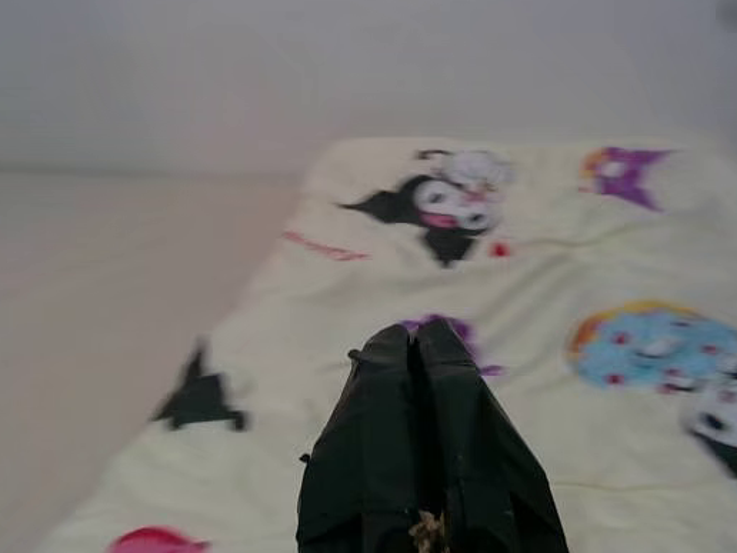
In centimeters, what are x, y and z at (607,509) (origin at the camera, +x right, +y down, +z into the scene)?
(16.8, 16.4, 41.1)

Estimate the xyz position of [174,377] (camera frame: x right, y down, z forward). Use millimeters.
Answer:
(-204, 107, 604)

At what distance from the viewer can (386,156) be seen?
0.837 metres

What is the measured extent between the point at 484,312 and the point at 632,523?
235 millimetres

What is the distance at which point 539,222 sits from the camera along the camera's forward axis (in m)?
0.712

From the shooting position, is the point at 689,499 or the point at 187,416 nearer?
the point at 689,499

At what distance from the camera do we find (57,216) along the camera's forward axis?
0.962 m

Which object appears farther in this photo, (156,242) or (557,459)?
(156,242)

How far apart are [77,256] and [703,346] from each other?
799mm

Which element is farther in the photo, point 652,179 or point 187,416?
point 652,179

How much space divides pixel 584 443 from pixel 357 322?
229mm

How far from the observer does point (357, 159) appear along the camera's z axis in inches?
33.34

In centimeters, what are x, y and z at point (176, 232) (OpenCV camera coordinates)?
(-28.9, -6.6, 86.4)

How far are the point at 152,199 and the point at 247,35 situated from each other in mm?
312

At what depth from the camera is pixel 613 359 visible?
1.708 ft

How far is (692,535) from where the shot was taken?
0.386 m

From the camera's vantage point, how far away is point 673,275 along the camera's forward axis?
0.607 m

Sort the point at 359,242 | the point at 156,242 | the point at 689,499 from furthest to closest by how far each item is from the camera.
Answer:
the point at 156,242 > the point at 359,242 > the point at 689,499

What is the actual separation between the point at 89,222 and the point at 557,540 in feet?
3.243

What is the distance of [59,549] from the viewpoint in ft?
1.390

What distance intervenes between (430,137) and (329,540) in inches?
32.81

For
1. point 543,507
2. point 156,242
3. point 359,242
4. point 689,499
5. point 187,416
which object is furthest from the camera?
point 156,242

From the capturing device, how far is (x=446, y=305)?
1.936 ft
